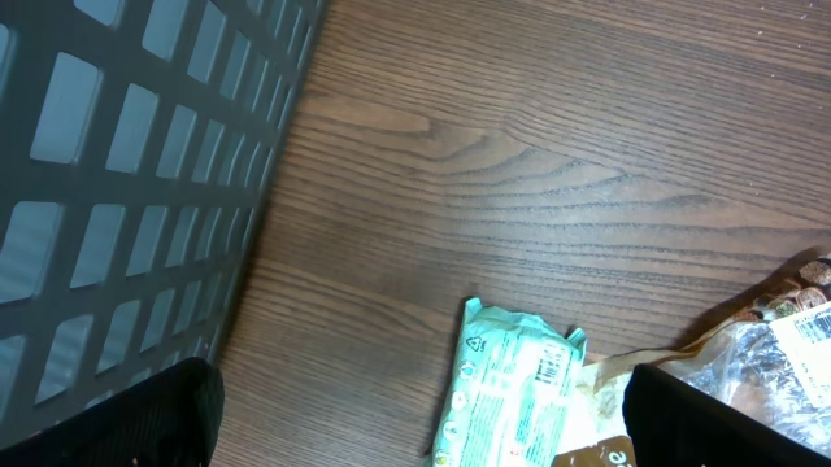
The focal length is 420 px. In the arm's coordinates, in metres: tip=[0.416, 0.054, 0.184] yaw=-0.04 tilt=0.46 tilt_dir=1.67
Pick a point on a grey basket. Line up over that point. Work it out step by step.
Grey basket: at (151, 84)
Where the gripper would land: (433, 285)
Error right in the image ≈ -0.085 m
Error up in the image ≈ 0.079 m
Image right, in the arm's axes = (cos(yaw), sin(yaw)) = (cos(-0.04), sin(-0.04)) = (0.999, -0.040)
Image up, in the arm's axes = (-sin(yaw), cos(yaw)) = (0.040, 0.999)
Move = error right × image right + error up × image up = -0.085 × (0.999, -0.040) + 0.079 × (0.040, 0.999) = (-0.082, 0.082) m
Target = tip + move = (0.416, 0.054) + (-0.082, 0.082) = (0.334, 0.136) m
Length of the move = √((-0.082)² + 0.082²) = 0.116 m
Lined up already (within 0.02 m)? 0.116 ≥ 0.02, so no
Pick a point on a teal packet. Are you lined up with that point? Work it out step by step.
Teal packet: at (517, 365)
Where the gripper would land: (433, 285)
Error right in the image ≈ 0.052 m
Error up in the image ≈ -0.045 m
Image right, in the arm's axes = (cos(yaw), sin(yaw)) = (cos(-0.04), sin(-0.04)) = (0.999, -0.040)
Image up, in the arm's axes = (-sin(yaw), cos(yaw)) = (0.040, 0.999)
Move = error right × image right + error up × image up = 0.052 × (0.999, -0.040) + (-0.045) × (0.040, 0.999) = (0.050, -0.047) m
Target = tip + move = (0.416, 0.054) + (0.050, -0.047) = (0.466, 0.007) m
Length of the move = √(0.050² + (-0.047)²) = 0.069 m
Lined up (within 0.02 m)? 0.069 ≥ 0.02, so no
